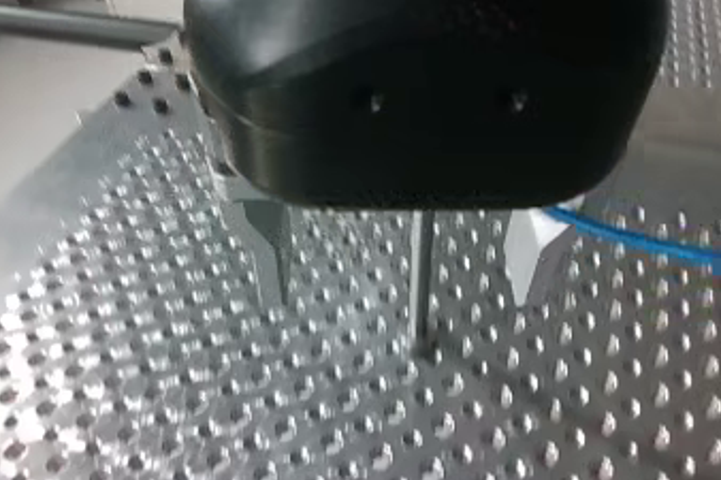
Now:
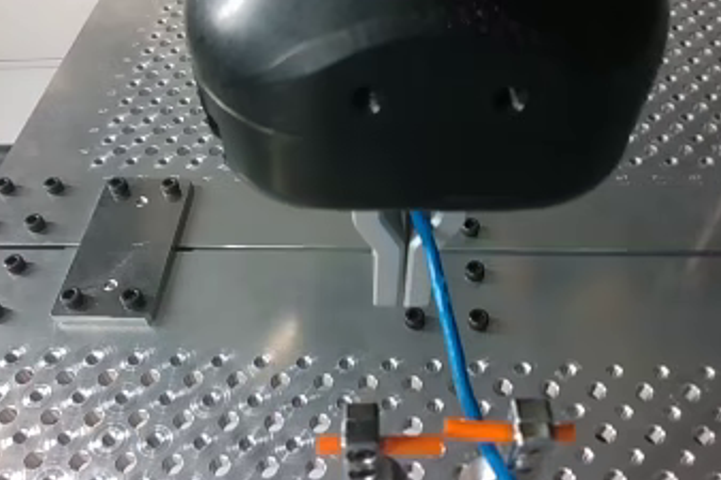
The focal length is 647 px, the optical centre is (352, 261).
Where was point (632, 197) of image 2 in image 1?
[695, 112]
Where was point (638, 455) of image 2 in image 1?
[639, 267]
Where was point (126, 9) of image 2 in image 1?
out of view
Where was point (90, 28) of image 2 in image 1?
out of view
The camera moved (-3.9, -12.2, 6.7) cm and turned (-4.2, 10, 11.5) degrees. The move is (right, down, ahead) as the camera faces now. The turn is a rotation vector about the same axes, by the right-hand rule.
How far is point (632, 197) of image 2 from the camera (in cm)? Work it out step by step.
In image 1: (695, 112)
Lens distortion: small
Corrected for the turn = (695, 112) rotated by (4.2, -10, -11.5) degrees = (529, 21)
Shift in y = 21 - 197 = -176 px
Pixels from centre = 21 - 261 = -240 px
Depth = (focal length * move down - pixels from centre * move ahead) / shift = (647 * (-12.2) - (-240) * 6.7) / (-176) = (-7893.4 - (-1608)) / (-176) = -6285.4 / (-176) = 35.7 cm
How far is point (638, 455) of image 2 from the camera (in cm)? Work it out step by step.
In image 1: (639, 267)
Lens distortion: small
Corrected for the turn = (639, 267) rotated by (4.2, -10, -11.5) degrees = (505, 177)
Shift in y = 177 - 455 = -278 px
Pixels from centre = 177 - 261 = -84 px
Depth = (focal length * move down - pixels from centre * move ahead) / shift = (647 * (-12.2) - (-84) * 6.7) / (-278) = (-7893.4 - (-562.8)) / (-278) = -7330.6 / (-278) = 26.4 cm
